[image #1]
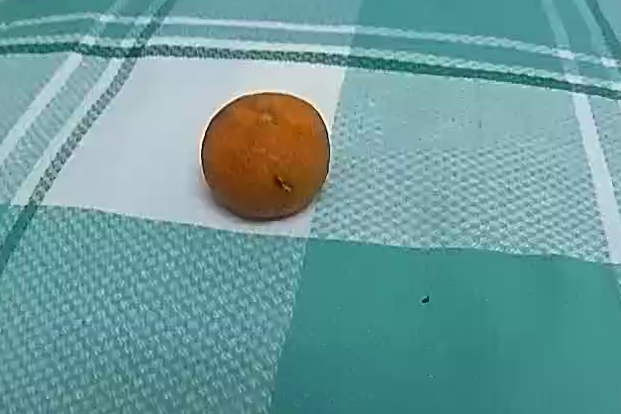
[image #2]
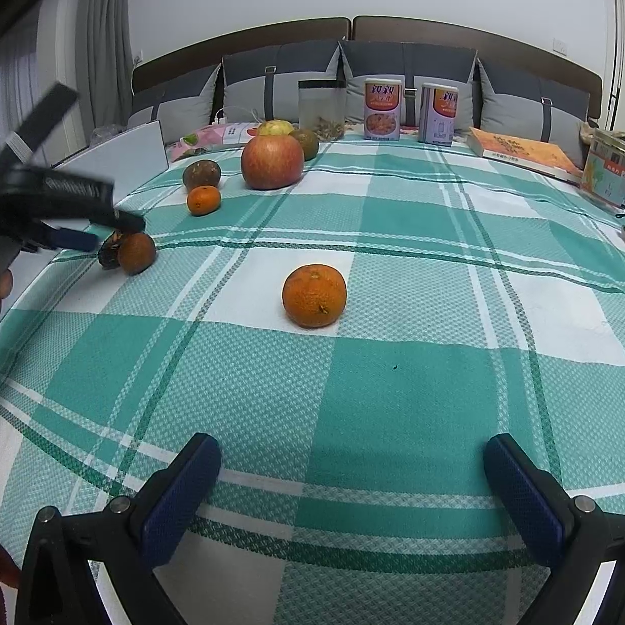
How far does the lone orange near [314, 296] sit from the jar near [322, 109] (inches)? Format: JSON {"estimate_in": 18.9}
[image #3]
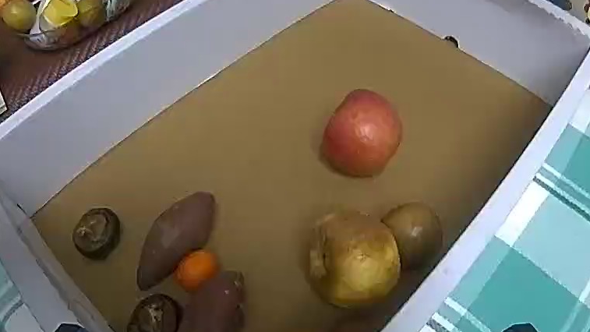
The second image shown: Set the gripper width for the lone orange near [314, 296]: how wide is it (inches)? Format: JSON {"estimate_in": 1.2}
